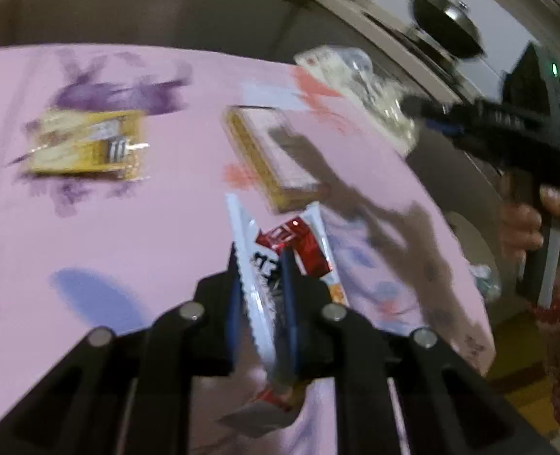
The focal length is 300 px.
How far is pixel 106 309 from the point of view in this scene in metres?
0.162

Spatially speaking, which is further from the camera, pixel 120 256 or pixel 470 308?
pixel 470 308

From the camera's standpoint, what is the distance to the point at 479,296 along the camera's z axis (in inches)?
15.14

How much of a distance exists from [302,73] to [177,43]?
330 mm

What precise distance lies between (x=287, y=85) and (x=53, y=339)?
427 millimetres

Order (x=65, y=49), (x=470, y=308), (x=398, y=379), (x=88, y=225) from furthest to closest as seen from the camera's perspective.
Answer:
(x=470, y=308) > (x=65, y=49) > (x=88, y=225) > (x=398, y=379)

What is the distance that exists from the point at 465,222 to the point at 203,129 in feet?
1.895

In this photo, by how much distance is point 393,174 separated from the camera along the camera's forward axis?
1.381 feet

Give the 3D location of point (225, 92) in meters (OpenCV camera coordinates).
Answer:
(-0.065, -0.163, 0.331)

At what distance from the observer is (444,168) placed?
659mm

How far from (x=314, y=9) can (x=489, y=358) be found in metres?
0.919

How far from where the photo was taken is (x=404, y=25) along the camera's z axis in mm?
952

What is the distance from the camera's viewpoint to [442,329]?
31.6 centimetres

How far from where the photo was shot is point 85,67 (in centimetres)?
24.3

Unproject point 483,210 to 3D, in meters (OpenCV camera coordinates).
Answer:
(0.517, -0.023, 0.629)

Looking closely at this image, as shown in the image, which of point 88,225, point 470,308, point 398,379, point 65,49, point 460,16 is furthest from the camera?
point 460,16

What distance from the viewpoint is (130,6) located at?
39.4 centimetres

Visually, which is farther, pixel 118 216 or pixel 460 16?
pixel 460 16

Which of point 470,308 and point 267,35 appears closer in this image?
point 470,308

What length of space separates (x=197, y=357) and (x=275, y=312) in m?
0.037

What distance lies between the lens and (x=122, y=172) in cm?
21.1

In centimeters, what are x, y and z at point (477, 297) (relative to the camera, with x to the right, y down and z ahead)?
(30.4, 11.8, 38.1)

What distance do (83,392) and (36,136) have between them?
0.764 ft
